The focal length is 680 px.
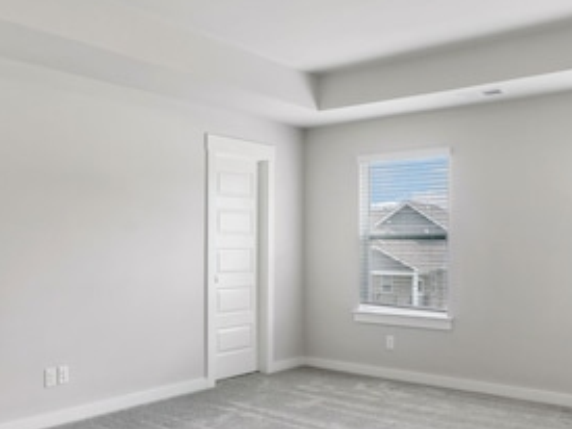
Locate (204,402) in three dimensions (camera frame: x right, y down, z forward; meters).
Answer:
(-0.63, 1.45, 5.17)

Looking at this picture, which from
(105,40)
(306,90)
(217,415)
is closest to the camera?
(105,40)

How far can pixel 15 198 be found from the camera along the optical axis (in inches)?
170

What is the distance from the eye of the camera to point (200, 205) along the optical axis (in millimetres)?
5680

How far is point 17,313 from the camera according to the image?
14.1 feet

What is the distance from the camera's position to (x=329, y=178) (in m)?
6.67

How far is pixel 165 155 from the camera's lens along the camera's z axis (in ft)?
17.6

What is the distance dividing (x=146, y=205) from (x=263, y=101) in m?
1.24

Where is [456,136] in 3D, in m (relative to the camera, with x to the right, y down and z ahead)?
(1.44, -0.65, 5.90)

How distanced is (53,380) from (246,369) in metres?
2.12

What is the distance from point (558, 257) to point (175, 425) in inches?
124

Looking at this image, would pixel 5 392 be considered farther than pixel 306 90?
No

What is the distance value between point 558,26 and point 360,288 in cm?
289

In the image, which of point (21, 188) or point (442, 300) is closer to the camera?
point (21, 188)

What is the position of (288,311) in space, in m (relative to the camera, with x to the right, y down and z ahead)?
(0.02, 0.95, 6.62)

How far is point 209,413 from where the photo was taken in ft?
15.9

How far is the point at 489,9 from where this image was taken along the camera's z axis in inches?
169

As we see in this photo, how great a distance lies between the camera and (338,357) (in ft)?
21.5

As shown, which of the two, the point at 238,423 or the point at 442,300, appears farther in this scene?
the point at 442,300

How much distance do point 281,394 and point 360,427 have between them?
108cm

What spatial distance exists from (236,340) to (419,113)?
2578mm

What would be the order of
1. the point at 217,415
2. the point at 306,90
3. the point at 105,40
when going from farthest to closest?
the point at 306,90
the point at 217,415
the point at 105,40

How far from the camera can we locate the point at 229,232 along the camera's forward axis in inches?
239
